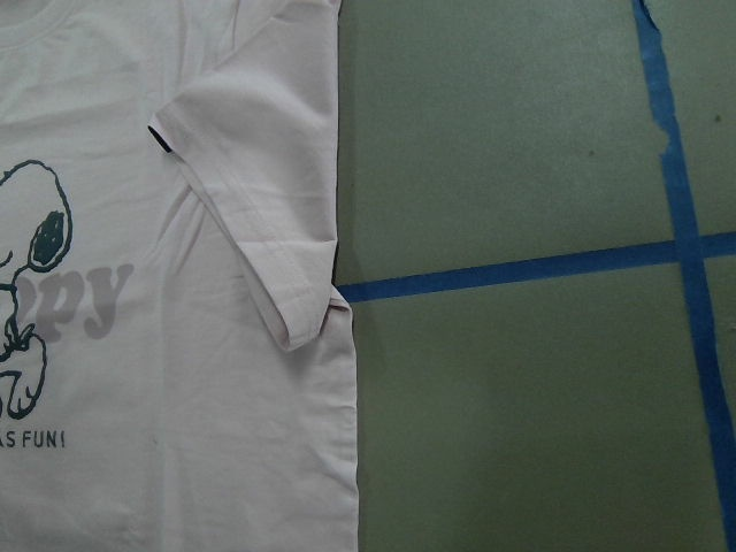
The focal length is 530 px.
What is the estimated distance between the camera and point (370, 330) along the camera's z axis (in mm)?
275

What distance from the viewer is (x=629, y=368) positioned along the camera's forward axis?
0.782ft

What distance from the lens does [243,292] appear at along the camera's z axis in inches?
11.71

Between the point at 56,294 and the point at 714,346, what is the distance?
1.191 feet

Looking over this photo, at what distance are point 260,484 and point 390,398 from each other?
85 mm

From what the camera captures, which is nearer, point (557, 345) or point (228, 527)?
point (557, 345)

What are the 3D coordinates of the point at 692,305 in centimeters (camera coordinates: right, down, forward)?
(14.3, 1.4, 23.4)

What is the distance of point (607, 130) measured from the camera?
253mm

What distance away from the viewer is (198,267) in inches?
12.11

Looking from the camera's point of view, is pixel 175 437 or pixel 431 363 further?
pixel 175 437

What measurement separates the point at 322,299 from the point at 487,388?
3.62 inches

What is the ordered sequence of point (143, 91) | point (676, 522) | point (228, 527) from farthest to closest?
point (143, 91) > point (228, 527) > point (676, 522)

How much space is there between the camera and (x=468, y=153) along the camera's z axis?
27.2 centimetres

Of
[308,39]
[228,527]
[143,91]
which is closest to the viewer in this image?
[228,527]

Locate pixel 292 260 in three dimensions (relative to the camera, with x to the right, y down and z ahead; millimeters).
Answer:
(-40, -7, 275)

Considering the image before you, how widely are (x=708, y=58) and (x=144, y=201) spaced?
0.310m

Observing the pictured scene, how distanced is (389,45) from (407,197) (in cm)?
8.7

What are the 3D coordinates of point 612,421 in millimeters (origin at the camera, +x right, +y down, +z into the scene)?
(109, 66, 238)

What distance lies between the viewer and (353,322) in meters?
0.278

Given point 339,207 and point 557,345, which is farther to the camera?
point 339,207

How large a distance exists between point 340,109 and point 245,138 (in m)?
0.056

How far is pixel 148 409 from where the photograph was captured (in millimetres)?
303

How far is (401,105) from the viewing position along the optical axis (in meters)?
0.286
